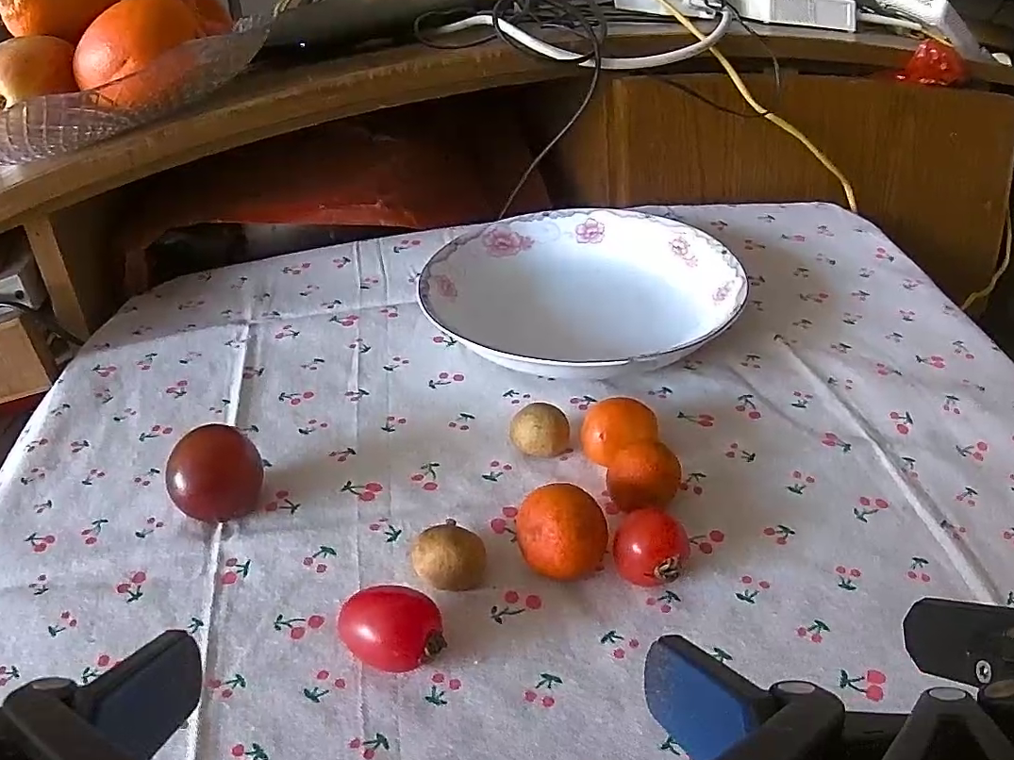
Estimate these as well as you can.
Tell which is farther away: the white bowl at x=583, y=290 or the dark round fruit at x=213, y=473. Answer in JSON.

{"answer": "white bowl"}

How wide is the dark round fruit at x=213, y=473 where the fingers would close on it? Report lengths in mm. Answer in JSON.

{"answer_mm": 43}

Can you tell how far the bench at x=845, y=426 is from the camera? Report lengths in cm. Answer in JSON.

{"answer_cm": 29.1}

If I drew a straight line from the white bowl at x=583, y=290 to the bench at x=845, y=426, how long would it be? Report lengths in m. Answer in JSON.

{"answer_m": 0.176}

